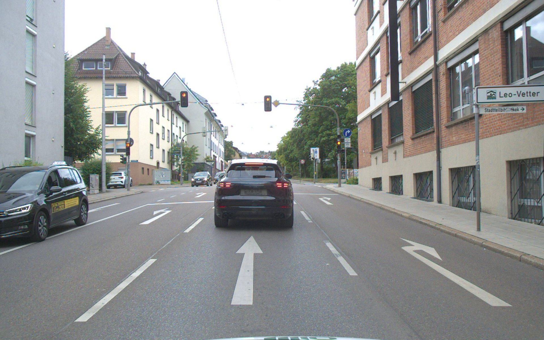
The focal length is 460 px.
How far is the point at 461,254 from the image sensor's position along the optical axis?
8425 millimetres

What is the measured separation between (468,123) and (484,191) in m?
2.33

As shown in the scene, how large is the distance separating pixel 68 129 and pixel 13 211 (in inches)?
888

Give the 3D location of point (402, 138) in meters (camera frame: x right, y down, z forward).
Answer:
(6.23, -1.36, 22.58)

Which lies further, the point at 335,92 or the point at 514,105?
the point at 335,92

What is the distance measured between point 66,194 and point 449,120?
41.7 feet

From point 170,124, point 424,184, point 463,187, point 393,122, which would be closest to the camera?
point 463,187

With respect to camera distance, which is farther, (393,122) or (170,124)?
(170,124)

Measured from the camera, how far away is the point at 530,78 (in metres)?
11.9

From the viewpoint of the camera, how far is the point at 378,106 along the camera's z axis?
2613cm

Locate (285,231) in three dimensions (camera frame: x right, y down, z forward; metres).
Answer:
(0.22, 1.46, 10.84)

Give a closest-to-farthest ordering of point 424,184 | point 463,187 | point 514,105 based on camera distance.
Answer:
point 514,105 < point 463,187 < point 424,184

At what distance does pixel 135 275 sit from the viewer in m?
6.41

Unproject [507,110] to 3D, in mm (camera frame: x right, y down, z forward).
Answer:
(5292, -1231, 10485)

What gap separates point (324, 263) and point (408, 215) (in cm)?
757

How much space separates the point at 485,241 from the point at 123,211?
1245cm

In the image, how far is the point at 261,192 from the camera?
10569 millimetres

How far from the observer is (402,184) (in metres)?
22.8

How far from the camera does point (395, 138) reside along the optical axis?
24228 mm

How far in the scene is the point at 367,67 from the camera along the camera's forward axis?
2911cm

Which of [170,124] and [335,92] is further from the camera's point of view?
[170,124]

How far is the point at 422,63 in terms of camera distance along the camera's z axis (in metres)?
19.3

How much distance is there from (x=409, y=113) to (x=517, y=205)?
9.10 m
